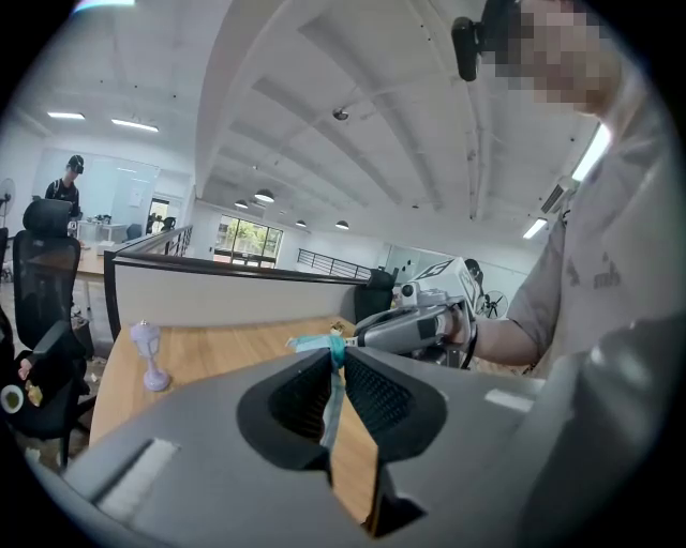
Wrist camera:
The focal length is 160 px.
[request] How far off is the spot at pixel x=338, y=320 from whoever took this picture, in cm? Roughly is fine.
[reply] ~110 cm
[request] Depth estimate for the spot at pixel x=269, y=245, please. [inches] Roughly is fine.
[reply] ~246 in
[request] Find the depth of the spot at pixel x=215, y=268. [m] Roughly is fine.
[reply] ~0.60 m
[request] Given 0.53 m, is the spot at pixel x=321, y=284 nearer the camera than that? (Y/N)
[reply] N
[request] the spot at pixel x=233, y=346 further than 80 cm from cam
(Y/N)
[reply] N
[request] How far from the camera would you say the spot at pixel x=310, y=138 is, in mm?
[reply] ~3107 mm
